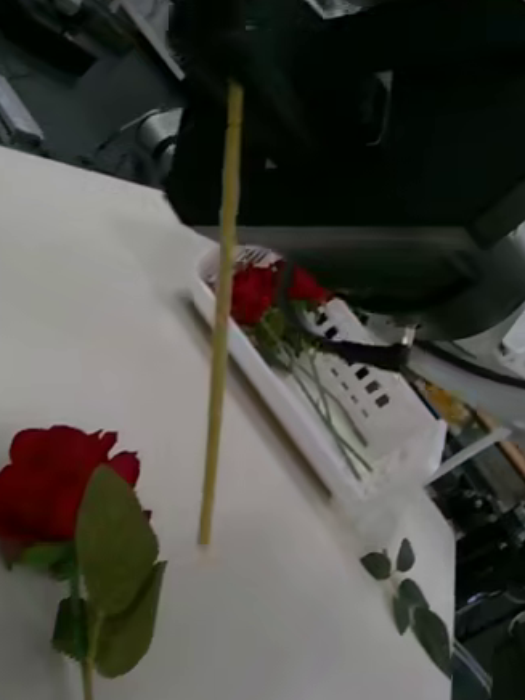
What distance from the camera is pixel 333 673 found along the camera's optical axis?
0.505 m

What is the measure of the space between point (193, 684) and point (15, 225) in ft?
1.322

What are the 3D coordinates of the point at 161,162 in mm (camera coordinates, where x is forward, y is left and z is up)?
(2118, 346, 640)

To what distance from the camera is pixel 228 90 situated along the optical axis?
149 millimetres

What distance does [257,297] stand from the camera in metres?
0.786

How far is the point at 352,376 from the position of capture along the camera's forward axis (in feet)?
3.098

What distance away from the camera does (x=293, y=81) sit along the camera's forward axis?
0.155 m

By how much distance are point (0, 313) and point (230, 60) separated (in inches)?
14.40

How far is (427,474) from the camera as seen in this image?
2.297 ft

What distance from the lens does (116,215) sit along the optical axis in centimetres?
76.6

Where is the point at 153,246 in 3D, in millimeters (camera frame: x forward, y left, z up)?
(798, 140, 133)

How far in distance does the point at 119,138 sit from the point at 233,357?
309.4 cm

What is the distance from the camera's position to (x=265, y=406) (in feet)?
2.460

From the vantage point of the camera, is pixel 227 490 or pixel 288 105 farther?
pixel 227 490

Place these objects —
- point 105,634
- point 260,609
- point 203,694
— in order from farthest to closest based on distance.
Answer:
point 260,609 > point 203,694 > point 105,634

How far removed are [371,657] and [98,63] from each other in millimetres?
4697

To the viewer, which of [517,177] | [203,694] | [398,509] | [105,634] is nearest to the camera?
[517,177]

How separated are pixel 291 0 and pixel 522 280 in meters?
0.133

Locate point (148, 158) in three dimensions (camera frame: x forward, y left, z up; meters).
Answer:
(2.132, 0.392, 0.662)

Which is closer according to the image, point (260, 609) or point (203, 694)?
point (203, 694)

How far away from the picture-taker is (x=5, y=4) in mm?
3231

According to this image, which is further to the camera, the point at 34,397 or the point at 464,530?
the point at 464,530

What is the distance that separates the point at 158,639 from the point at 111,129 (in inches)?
144.74
